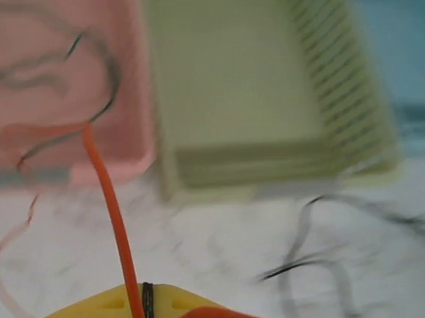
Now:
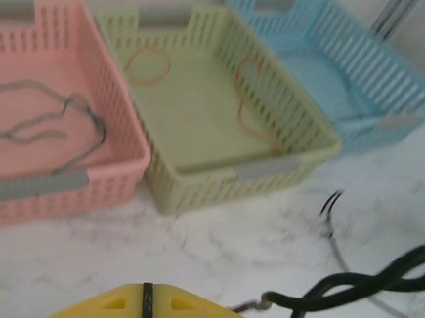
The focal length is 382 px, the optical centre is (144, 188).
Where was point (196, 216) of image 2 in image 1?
[201, 212]
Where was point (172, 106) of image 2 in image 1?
[208, 59]
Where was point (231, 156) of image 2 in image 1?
[262, 140]
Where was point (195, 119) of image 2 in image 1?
[233, 82]
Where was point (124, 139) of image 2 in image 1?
[133, 112]
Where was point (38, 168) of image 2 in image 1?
[31, 125]
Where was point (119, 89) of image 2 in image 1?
[137, 47]
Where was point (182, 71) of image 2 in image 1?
[233, 8]
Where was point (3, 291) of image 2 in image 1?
out of view
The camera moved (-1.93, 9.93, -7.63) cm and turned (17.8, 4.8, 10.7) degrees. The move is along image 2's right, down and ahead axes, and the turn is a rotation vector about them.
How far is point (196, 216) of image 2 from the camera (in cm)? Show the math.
In image 1: (201, 212)
Lens distortion: small
With the camera's turn undone = (201, 212) rotated by (-17.8, -4.8, -10.7) degrees = (186, 327)
Parallax in y = 327 - 216 = 111 px
Pixels from centre = 327 - 188 = 139 px
Depth = (focal length * move down - pixels from centre * move ahead) / parallax = (382 * 9.93 - 139 * (-7.63)) / 111 = (3793.26 - (-1060.57)) / 111 = 4853.83 / 111 = 43.7 cm
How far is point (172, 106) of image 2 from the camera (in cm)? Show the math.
In image 1: (208, 59)
Lens distortion: small
With the camera's turn undone = (208, 59) rotated by (-17.8, -4.8, -10.7) degrees = (160, 176)
Parallax in y = 176 - 106 = 70 px
Pixels from centre = 176 - 188 = -12 px
Depth = (focal length * move down - pixels from centre * move ahead) / parallax = (382 * 9.93 - (-12) * (-7.63)) / 70 = (3793.26 - 91.56) / 70 = 3701.7 / 70 = 52.9 cm
